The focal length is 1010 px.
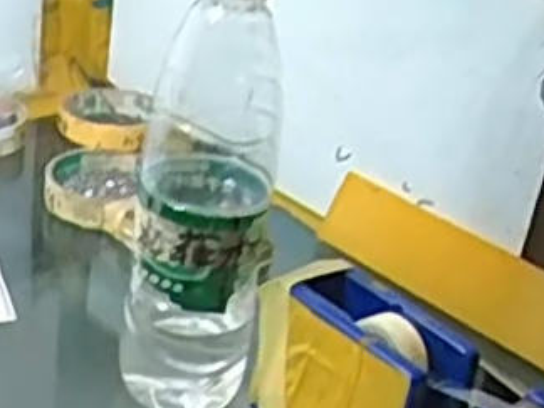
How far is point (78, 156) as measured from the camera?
2.383 feet

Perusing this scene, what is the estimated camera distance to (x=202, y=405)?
20.57 inches

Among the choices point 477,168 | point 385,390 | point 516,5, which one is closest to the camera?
point 385,390

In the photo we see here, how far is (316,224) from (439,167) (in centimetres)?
10.8

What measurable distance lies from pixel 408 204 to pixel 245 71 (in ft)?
0.78

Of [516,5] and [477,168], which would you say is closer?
[516,5]

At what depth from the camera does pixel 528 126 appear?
1.951ft

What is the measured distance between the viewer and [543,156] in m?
0.59

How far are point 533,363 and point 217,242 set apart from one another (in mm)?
237

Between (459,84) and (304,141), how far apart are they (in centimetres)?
14.7

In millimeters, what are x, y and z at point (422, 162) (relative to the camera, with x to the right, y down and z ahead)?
(97, -27, 664)

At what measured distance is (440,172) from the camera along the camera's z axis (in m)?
0.66

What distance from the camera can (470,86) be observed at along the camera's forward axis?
610 mm

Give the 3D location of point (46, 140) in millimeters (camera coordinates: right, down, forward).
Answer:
(-201, -57, 891)

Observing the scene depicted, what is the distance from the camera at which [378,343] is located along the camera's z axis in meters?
0.43

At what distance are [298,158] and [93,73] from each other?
0.834 feet

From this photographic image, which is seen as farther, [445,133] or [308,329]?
[445,133]

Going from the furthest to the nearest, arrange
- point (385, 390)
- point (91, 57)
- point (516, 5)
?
point (91, 57) > point (516, 5) > point (385, 390)

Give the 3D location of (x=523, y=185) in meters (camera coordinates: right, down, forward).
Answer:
(0.147, -0.011, 0.607)

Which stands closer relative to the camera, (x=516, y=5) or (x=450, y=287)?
(x=516, y=5)

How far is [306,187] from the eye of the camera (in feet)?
2.44

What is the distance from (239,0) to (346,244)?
0.970 feet

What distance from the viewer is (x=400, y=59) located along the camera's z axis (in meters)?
0.65
